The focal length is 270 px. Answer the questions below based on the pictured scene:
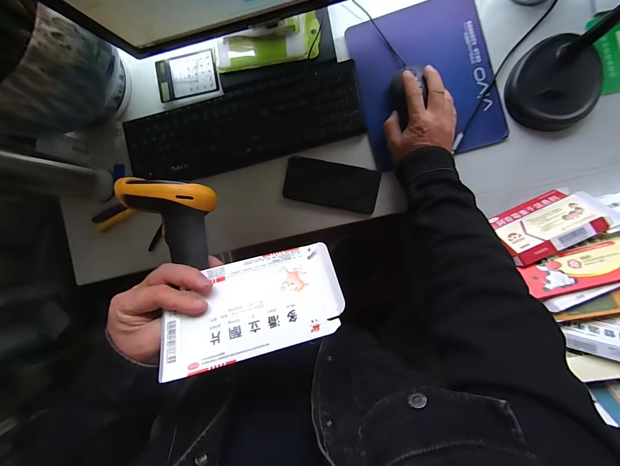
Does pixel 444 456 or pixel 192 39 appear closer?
pixel 444 456

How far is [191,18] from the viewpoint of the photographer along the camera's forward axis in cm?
39.7

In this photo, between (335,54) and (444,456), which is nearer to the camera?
(444,456)

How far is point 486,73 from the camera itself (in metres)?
0.437

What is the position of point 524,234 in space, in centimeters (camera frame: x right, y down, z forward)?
(31.3, 0.2, 39.9)

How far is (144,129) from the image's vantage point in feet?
1.604

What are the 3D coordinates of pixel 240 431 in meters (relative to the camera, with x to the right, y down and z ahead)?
(-0.066, 0.187, 0.259)

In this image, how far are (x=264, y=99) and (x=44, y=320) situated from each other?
27.08 inches

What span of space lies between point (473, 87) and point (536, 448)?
471mm

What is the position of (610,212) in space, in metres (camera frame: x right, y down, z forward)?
(0.427, -0.029, 0.389)

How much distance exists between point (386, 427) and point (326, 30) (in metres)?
0.555

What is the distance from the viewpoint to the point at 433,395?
0.218 metres

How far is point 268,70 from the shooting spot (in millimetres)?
473

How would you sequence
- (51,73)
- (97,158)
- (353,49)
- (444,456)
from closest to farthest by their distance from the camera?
1. (444,456)
2. (51,73)
3. (353,49)
4. (97,158)

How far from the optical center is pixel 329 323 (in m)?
0.254

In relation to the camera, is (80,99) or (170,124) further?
(170,124)

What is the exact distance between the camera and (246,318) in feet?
0.823

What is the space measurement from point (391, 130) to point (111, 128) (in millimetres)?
508

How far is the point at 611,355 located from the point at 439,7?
0.552 metres

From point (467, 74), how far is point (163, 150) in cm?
52.8

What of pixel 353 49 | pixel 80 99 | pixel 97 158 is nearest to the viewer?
pixel 80 99

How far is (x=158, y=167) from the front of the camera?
491 millimetres

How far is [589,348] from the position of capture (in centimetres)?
34.8
